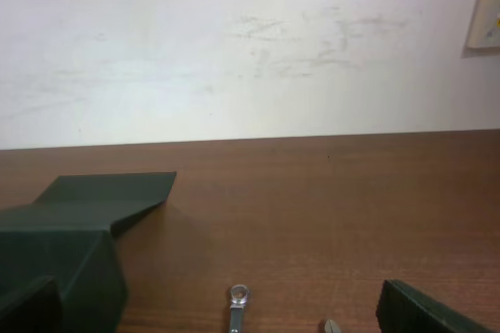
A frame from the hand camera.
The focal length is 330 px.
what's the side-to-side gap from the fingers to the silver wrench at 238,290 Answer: right 0.7 in
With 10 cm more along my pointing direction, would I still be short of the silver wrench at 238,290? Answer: yes
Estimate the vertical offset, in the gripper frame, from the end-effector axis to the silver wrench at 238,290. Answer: down 6.8 in
